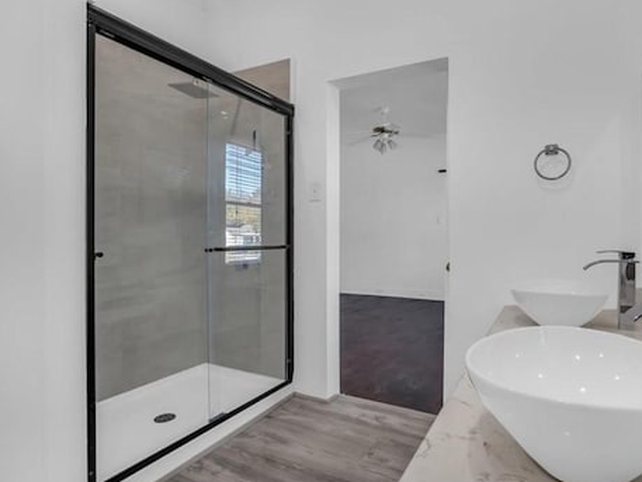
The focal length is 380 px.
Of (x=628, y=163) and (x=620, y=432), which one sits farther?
(x=628, y=163)

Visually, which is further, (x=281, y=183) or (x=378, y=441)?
(x=281, y=183)

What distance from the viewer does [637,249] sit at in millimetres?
1559

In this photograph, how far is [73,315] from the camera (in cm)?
149

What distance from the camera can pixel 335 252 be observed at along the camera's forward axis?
2.57 metres

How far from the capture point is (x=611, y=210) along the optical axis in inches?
63.3

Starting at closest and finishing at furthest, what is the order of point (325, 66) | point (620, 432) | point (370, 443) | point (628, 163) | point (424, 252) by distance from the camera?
1. point (620, 432)
2. point (628, 163)
3. point (370, 443)
4. point (325, 66)
5. point (424, 252)

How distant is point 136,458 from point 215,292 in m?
1.04

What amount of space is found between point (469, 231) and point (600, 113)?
833 millimetres

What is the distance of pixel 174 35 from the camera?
2.89 metres

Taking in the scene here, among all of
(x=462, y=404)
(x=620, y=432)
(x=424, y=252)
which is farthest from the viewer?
(x=424, y=252)

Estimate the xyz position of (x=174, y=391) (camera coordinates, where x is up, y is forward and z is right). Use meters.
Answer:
(-0.98, 2.60, -0.92)

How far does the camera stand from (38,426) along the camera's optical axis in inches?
57.5

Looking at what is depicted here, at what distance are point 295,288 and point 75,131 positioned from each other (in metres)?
1.54

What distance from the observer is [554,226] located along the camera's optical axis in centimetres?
174

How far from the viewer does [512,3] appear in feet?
6.07

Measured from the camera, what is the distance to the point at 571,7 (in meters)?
1.70

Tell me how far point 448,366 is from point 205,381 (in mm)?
1563

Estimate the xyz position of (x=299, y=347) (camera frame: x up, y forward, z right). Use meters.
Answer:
(-0.74, 2.63, -0.12)

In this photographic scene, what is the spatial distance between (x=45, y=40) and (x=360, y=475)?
214cm

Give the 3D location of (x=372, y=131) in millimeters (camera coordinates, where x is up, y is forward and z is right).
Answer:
(1577, 5345, 788)

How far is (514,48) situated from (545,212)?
877mm

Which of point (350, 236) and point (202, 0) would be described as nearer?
point (202, 0)
